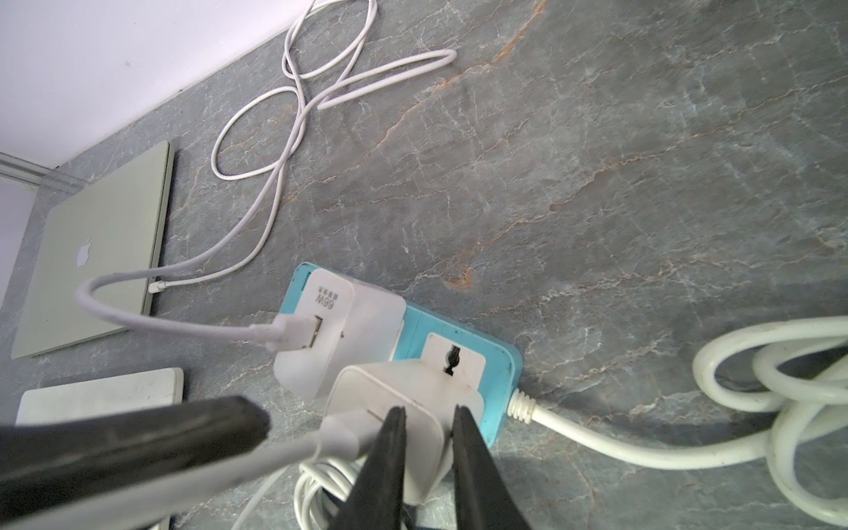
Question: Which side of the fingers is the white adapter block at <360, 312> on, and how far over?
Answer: left: 1.3 inches

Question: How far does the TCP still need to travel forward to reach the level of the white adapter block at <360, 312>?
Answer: 2.2 inches

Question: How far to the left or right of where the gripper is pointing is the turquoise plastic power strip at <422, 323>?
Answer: left: 0.1 inches

